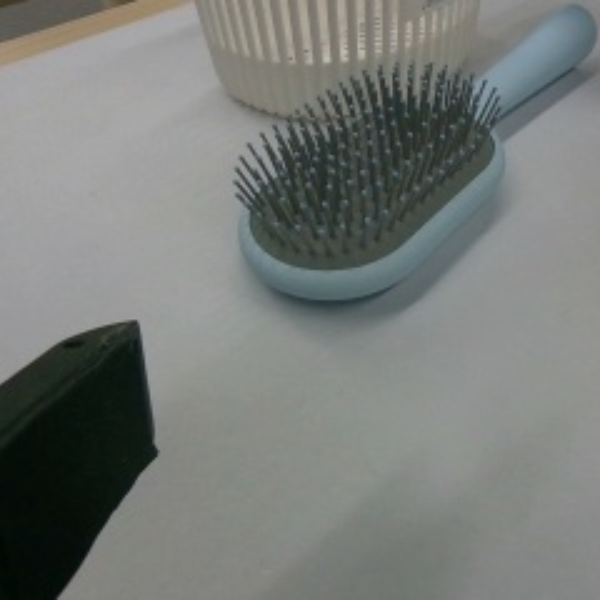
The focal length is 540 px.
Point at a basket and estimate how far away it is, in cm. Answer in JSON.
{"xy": [291, 46], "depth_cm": 24.1}
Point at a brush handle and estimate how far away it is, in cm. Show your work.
Pixel: (556, 46)
Edges: (526, 38), (556, 78)
Span in the image = √((556 − 526)² + (78 − 38)²) = 50 px
True span ≈ 2.6 cm
Depth = focal length × true span ÷ span in the image = 540 × 2.6 ÷ 50 = 28.1 cm
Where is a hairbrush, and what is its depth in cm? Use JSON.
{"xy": [371, 173], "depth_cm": 19.1}
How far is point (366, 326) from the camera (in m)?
0.188
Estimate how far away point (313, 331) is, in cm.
18.8
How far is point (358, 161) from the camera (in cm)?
19.4
